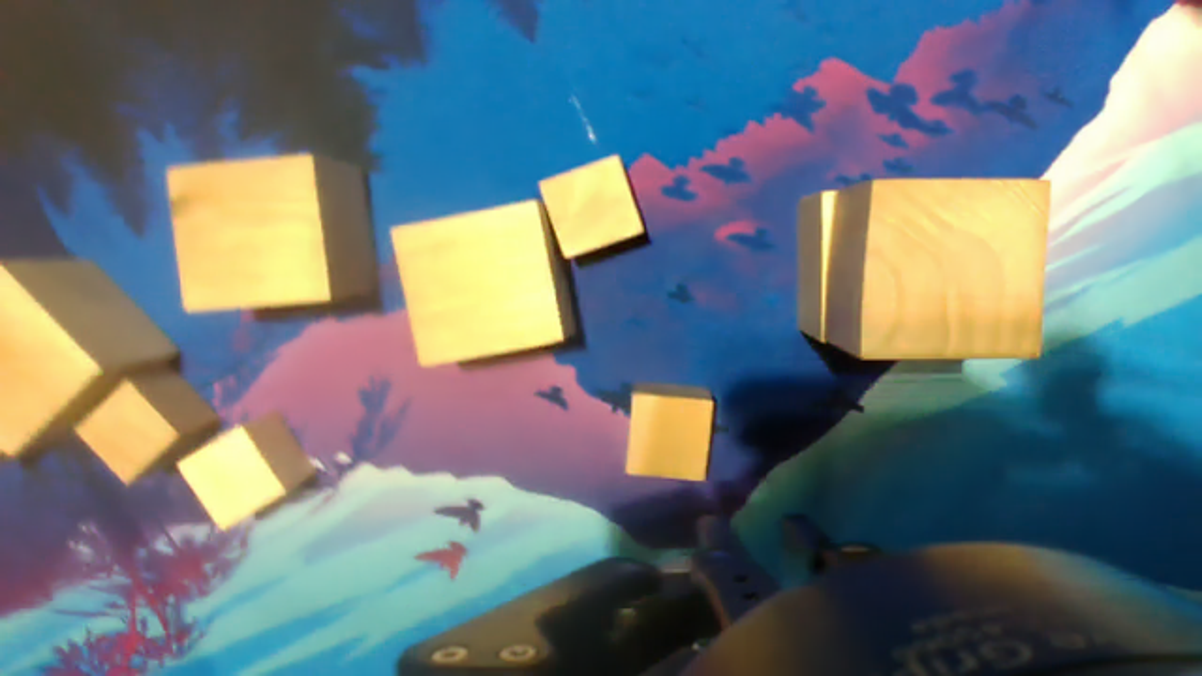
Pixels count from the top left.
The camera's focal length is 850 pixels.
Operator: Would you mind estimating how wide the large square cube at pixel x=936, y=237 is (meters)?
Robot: About 0.060 m
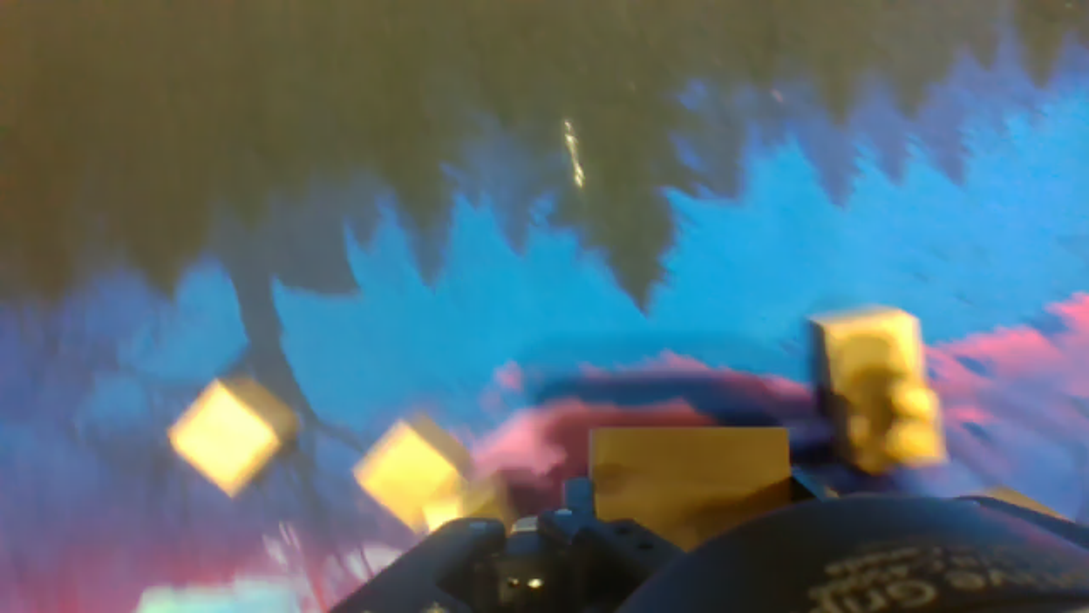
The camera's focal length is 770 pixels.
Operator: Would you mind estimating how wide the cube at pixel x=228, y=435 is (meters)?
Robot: About 0.036 m
